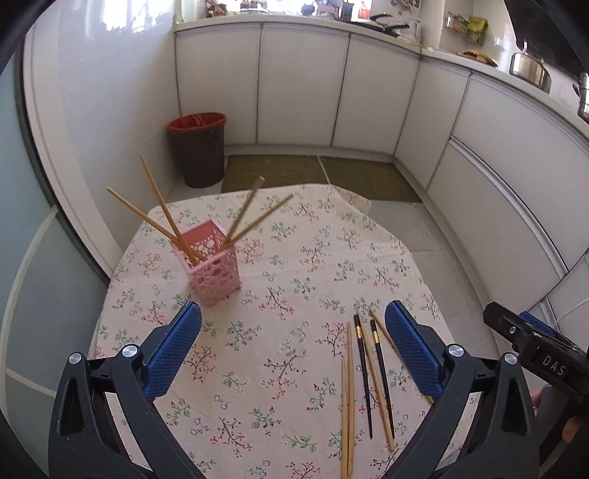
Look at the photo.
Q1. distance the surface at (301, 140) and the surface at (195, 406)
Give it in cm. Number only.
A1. 120.0

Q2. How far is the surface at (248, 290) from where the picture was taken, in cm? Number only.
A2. 35.9

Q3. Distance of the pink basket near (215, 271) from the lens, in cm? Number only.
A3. 30.0

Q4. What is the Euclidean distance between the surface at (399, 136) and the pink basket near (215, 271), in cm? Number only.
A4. 128.1

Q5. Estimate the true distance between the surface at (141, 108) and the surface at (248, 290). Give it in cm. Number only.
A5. 73.9

